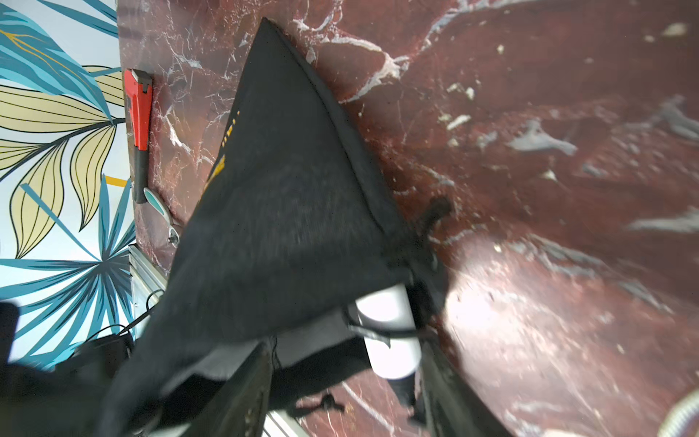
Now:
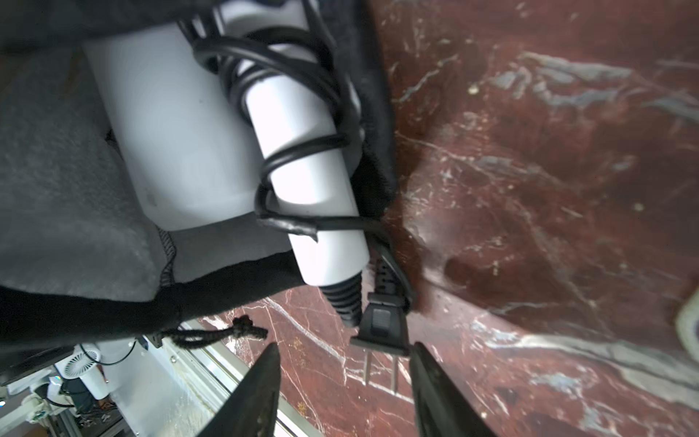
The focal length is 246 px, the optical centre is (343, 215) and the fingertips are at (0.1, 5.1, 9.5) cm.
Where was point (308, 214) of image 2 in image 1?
[383, 328]
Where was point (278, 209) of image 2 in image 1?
[360, 319]
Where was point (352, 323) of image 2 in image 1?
[407, 404]
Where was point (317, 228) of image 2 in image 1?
[389, 337]
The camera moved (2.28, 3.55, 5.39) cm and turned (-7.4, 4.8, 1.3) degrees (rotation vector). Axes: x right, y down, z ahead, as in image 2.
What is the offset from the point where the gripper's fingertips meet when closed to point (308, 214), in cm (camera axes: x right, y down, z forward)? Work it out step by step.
In image 1: (383, 328)
Lens distortion: small, but non-square pixels can throw off triangulation
Estimated depth ≈ 9.6 cm
Right of the camera = (x - centre x) × depth / focal length = (308 - 343) × 9.6 / 246 = -1.4 cm
Down from the camera = (y - centre y) × depth / focal length = (214 - 215) × 9.6 / 246 = 0.0 cm
Offset = (right, down, depth) - fingertips = (-1.4, 0.0, 9.6) - (0.1, 5.1, 9.5) = (-1.5, -5.1, 0.1) cm
Between the fingers? no
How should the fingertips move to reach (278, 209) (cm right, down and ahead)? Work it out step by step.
In image 1: (360, 319)
Lens distortion: small, but non-square pixels can throw off triangulation
Estimated depth ≈ 9.9 cm
Right of the camera = (x - centre x) × depth / focal length = (278 - 343) × 9.9 / 246 = -2.6 cm
Down from the camera = (y - centre y) × depth / focal length = (209 - 215) × 9.9 / 246 = -0.2 cm
Offset = (right, down, depth) - fingertips = (-2.6, -0.2, 9.9) - (0.1, 5.1, 9.5) = (-2.7, -5.3, 0.4) cm
Between the fingers? no
